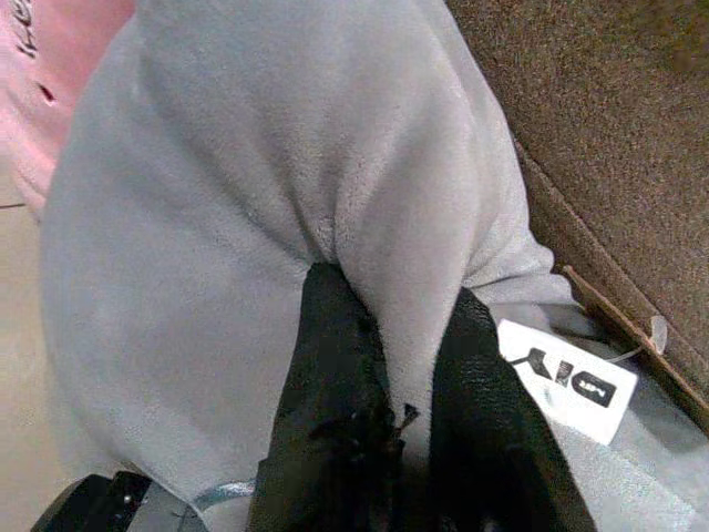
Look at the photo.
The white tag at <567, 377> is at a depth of 10.7 centimetres.
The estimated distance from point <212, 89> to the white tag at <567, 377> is 10.0 centimetres.
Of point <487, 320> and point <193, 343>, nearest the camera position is point <487, 320>.
